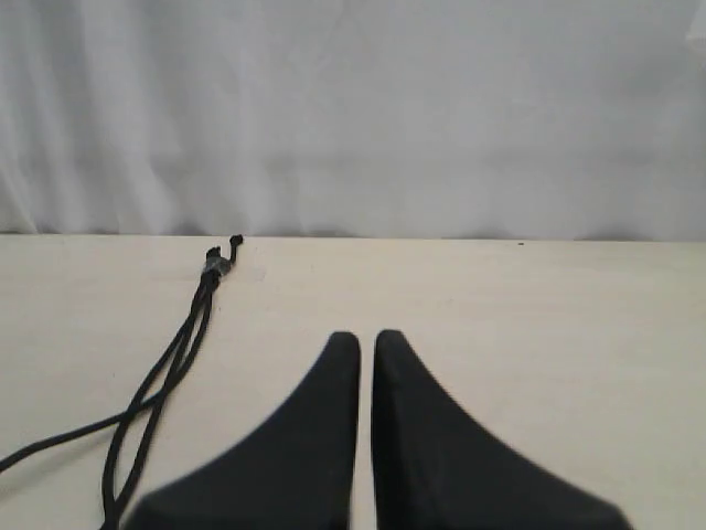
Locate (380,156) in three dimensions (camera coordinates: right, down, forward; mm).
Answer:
(37, -116, 718)

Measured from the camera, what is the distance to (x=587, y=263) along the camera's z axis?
0.670 meters

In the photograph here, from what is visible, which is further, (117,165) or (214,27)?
(117,165)

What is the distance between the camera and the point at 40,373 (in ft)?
1.650

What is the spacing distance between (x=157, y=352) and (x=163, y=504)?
50.8cm

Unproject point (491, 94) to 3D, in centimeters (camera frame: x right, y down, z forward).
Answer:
(17.1, -18.3, 66.8)

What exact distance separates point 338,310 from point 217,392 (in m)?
0.164

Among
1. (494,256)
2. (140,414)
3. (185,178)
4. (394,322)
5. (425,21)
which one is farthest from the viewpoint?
(185,178)

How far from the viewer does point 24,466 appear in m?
0.400

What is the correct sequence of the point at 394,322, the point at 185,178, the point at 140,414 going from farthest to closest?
the point at 185,178 > the point at 394,322 > the point at 140,414

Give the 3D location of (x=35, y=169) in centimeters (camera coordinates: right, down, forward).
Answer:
(-45.2, -10.6, 78.6)

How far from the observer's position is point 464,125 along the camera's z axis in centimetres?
68.8

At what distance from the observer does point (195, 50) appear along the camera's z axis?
68.7 cm

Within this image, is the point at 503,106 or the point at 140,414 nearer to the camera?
the point at 140,414

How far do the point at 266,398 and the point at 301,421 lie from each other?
40.2 cm

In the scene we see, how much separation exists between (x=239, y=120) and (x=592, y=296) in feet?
1.581

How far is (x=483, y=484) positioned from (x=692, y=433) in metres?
0.437

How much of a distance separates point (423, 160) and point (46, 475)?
52.5 centimetres

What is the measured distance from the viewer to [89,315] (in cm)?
59.7

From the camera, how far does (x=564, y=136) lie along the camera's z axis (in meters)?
0.680

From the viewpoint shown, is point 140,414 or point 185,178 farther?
point 185,178

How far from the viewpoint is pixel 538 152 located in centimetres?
69.2

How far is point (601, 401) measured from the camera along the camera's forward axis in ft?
1.458
